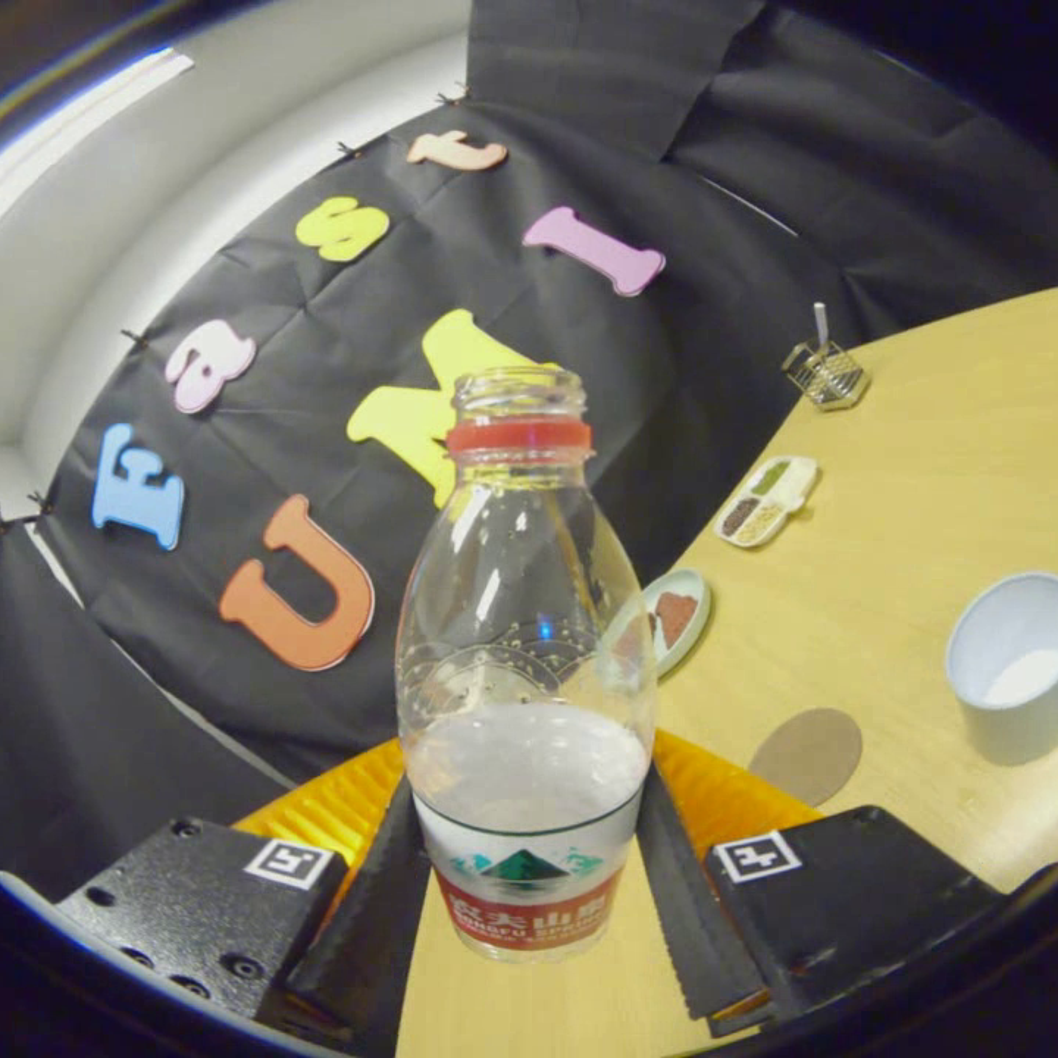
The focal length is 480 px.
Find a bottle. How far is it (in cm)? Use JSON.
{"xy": [525, 629], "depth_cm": 9.1}
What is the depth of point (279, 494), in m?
0.812
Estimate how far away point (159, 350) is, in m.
0.806
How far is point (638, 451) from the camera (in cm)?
77.5
